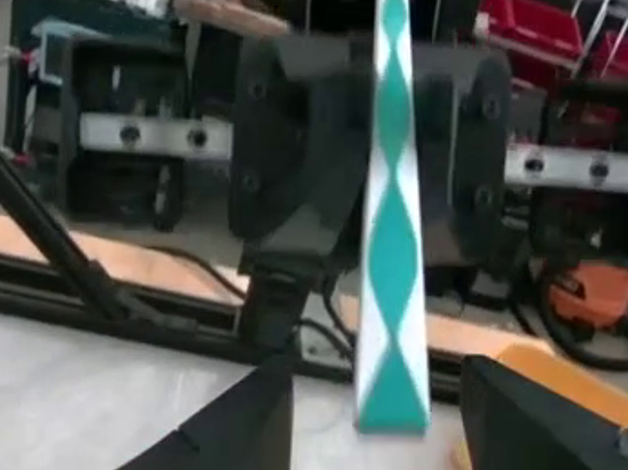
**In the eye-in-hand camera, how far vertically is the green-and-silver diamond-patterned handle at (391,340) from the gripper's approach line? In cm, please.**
1.8 up

